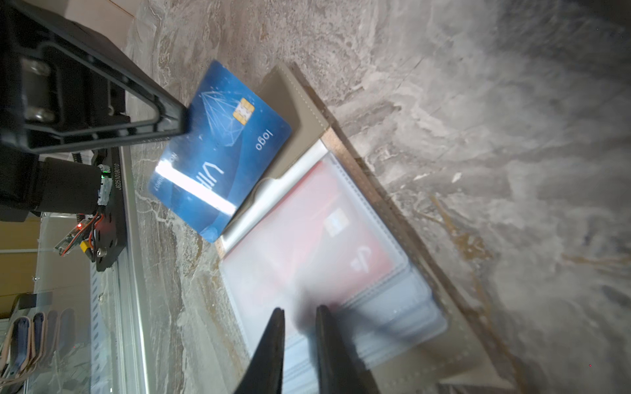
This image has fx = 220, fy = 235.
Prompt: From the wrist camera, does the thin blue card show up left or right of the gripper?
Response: Measured against the claw, the thin blue card lies left.

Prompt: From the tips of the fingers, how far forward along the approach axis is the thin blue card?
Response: Depth-wise, along the approach, the thin blue card lies in front of the fingers by 5.9 cm.

